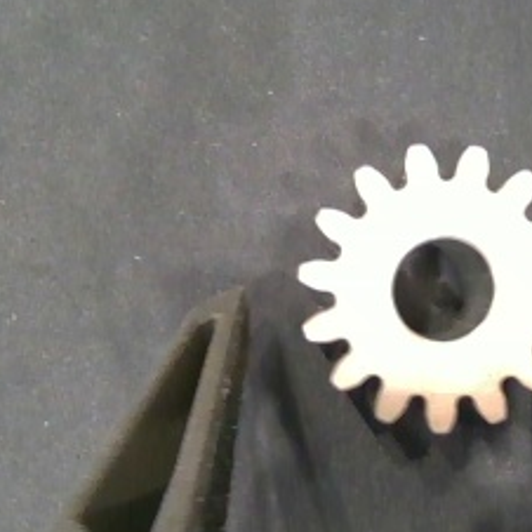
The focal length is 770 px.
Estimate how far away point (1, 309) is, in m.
0.135
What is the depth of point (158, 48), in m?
0.133
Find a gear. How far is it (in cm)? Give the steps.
Pixel: (434, 210)
Opposite edges: (443, 180), (443, 431)
Size in the image = 431 - 180 = 251 px
True size ≈ 3.6 cm
Depth = focal length · true size / size in the image = 770 · 3.6 / 251 = 11.0 cm
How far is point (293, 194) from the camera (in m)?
0.136
